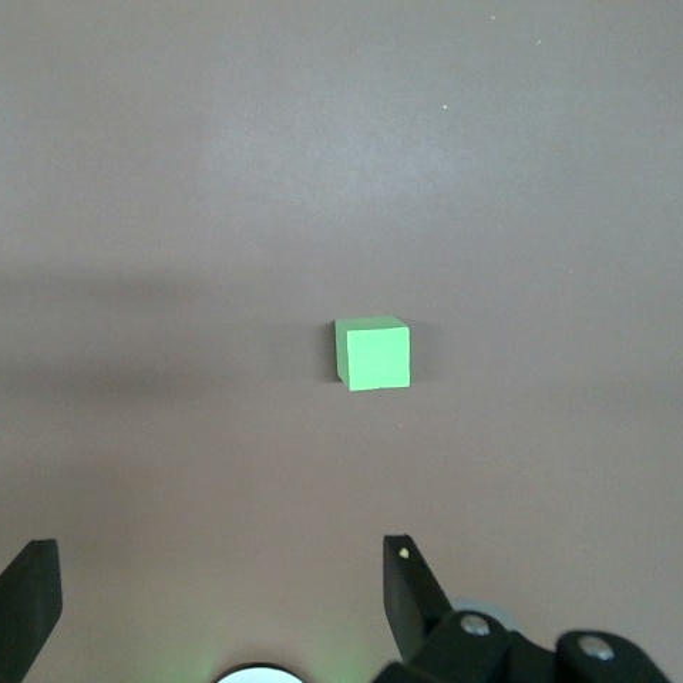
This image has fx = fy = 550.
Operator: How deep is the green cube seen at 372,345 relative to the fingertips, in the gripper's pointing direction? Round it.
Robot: 36cm.
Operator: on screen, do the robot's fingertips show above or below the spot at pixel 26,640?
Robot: Above.
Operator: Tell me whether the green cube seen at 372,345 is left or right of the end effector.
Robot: Right.
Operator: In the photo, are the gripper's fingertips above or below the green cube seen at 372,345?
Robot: Below.
